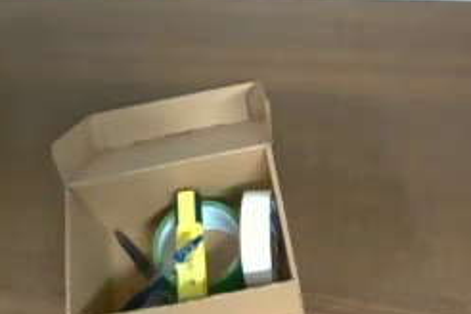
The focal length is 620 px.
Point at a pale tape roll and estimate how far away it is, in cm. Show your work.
Pixel: (259, 207)
Endpoints: (258, 192), (258, 284)
Apparent span = 284 - 192 = 92 px
Physical span ≈ 8.1 cm
Distance from the camera = focal length · physical span / apparent span = 620 · 8.1 / 92 = 54.6 cm
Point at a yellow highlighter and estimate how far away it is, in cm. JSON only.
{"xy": [190, 228], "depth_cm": 56.6}
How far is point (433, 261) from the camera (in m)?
0.59
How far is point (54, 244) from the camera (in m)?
0.66
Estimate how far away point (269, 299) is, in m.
0.54
